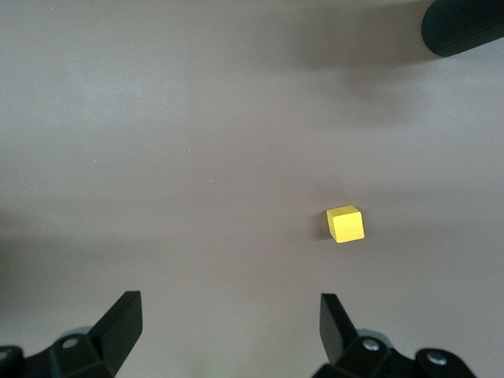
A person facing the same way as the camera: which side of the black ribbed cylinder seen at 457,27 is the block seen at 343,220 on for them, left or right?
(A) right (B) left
B
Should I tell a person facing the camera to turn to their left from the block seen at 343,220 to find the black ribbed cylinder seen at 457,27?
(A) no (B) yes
B
